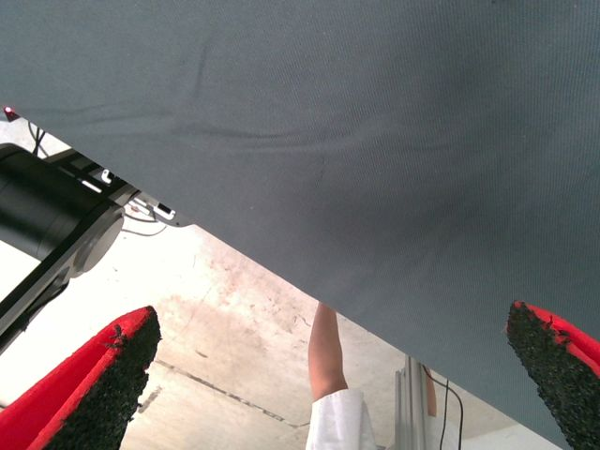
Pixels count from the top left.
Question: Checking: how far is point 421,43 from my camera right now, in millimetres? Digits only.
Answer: 149

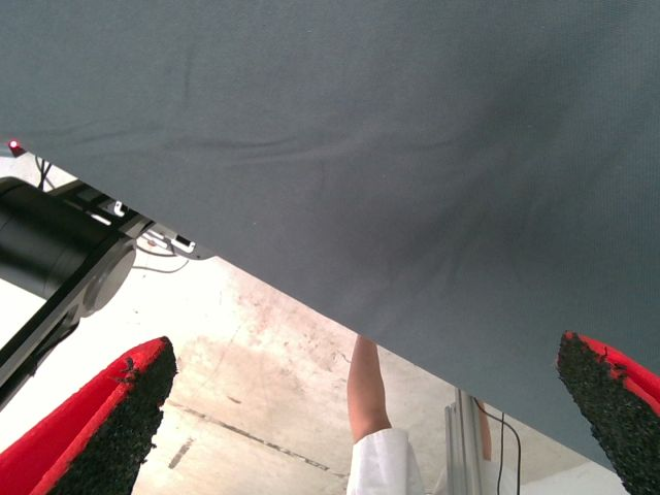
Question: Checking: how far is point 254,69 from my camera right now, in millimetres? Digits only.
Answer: 173

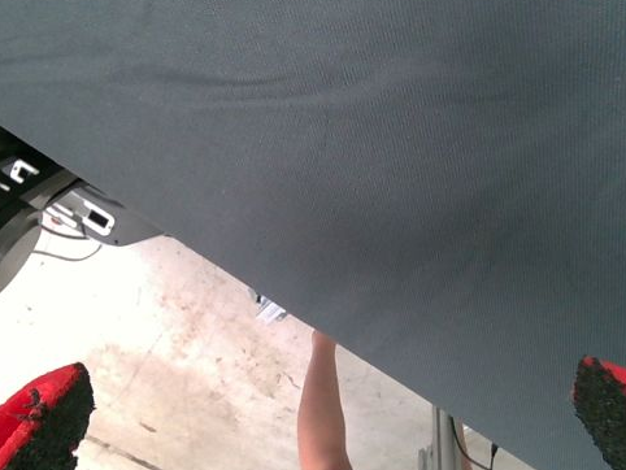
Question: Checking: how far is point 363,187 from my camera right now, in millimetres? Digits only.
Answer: 200

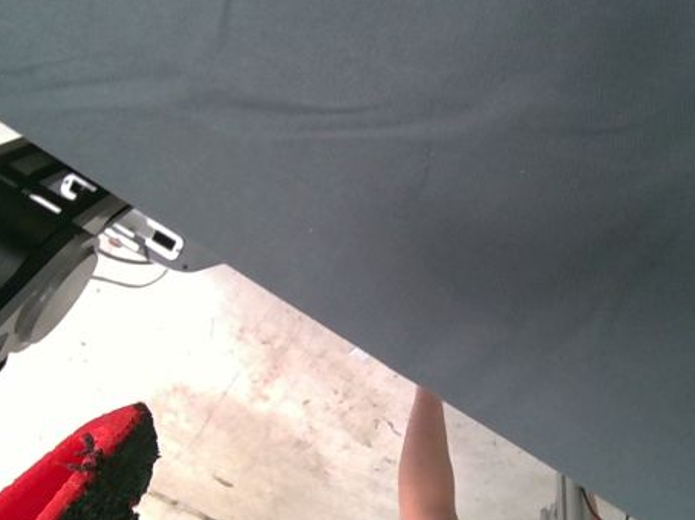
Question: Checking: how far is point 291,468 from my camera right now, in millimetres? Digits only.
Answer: 1964

